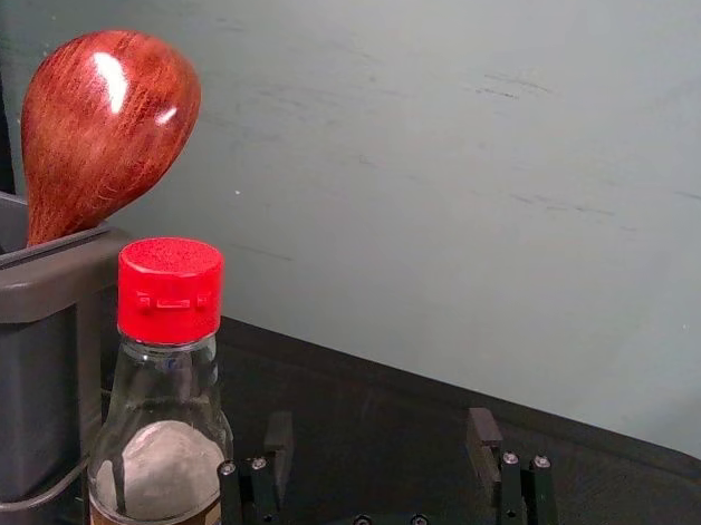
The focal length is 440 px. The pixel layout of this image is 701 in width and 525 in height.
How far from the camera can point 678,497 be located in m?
0.33

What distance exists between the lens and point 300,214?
2.290ft

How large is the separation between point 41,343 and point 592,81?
0.64m

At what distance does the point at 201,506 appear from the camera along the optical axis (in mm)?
142

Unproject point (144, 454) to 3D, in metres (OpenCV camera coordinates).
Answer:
(-0.063, 0.059, 0.133)

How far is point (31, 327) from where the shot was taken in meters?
0.13

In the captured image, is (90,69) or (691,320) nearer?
(90,69)

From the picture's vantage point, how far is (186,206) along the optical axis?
28.91 inches

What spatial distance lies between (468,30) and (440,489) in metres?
0.54

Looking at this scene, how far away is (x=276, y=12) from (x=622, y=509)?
0.67 m

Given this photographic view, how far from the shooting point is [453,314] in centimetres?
69.9

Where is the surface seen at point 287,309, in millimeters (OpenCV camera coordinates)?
(-109, 81, 759)

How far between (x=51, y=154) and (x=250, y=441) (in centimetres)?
22.3

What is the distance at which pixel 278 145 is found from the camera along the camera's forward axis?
2.196 feet

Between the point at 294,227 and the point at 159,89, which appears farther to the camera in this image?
the point at 294,227

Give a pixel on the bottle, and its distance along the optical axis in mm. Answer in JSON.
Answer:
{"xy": [161, 439], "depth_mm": 133}

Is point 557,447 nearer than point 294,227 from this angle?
Yes

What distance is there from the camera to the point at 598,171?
0.59 metres
